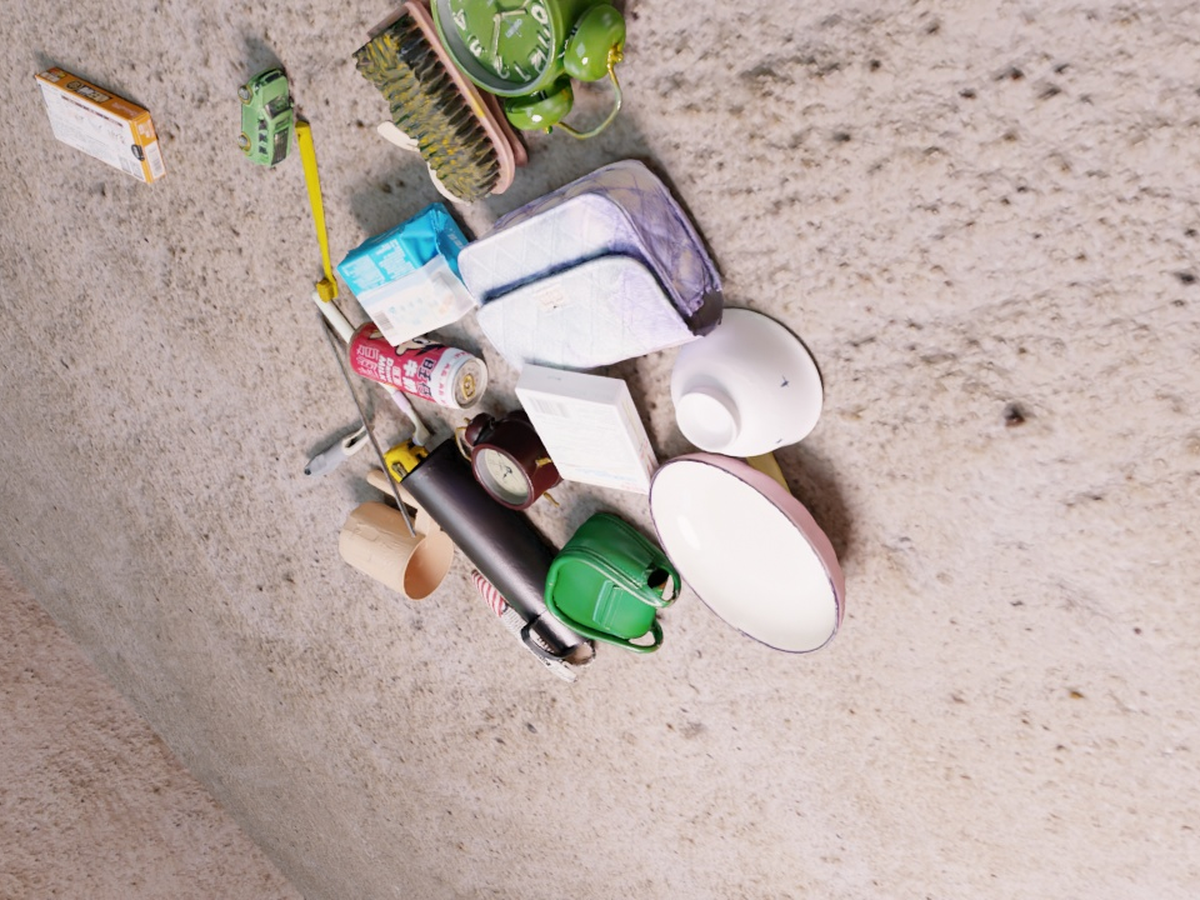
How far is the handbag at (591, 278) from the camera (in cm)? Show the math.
Edge pixels: (482, 331), (696, 229)
Real size parallel to the image plane ≈ 17.6 cm
Size in pixels = sqrt((696 - 482)^2 + (331 - 229)^2) = 237 px
Focal length ≈ 1150 px
Depth = focal length * real size / size in pixels = 1150 * 17.6 / 237 = 85.4 cm
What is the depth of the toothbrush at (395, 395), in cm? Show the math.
Edge pixels: (317, 289), (426, 442)
Real size parallel to the image plane ≈ 18.9 cm
Size in pixels = sqrt((426 - 317)^2 + (442 - 289)^2) = 188 px
Depth = focal length * real size / size in pixels = 1150 * 18.9 / 188 = 115.6 cm
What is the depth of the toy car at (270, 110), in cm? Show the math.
Edge pixels: (267, 69), (268, 167)
Real size parallel to the image plane ≈ 8.5 cm
Size in pixels = sqrt((268 - 267)^2 + (167 - 69)^2) = 98 px
Depth = focal length * real size / size in pixels = 1150 * 8.5 / 98 = 99.7 cm
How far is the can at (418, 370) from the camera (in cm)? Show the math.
Edge pixels: (348, 343), (486, 388)
Real size parallel to the image plane ≈ 13.5 cm
Size in pixels = sqrt((486 - 348)^2 + (388 - 343)^2) = 145 px
Depth = focal length * real size / size in pixels = 1150 * 13.5 / 145 = 107.1 cm
